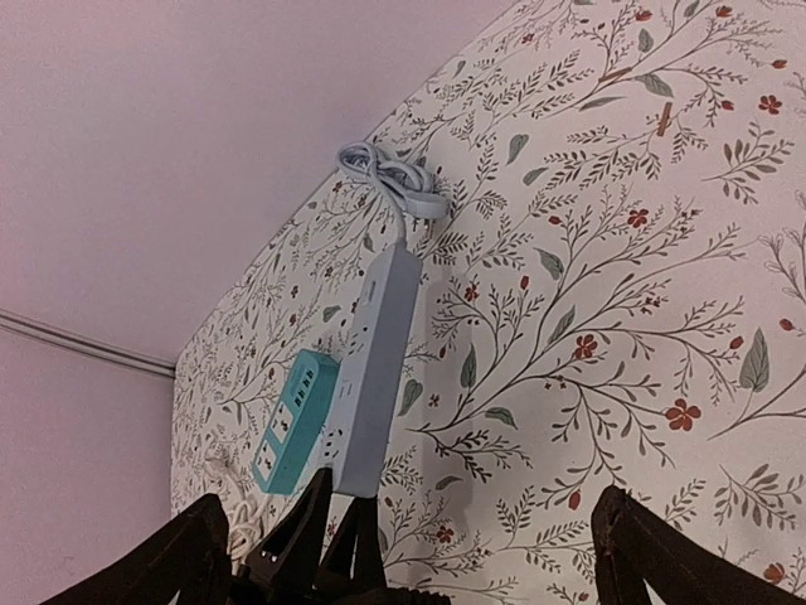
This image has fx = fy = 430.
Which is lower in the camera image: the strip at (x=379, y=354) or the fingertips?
The fingertips.

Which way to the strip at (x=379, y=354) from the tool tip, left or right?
Left.

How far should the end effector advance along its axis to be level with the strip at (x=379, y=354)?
0.160 metres.

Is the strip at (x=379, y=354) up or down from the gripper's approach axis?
Down.

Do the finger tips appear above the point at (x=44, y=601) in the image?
Yes.

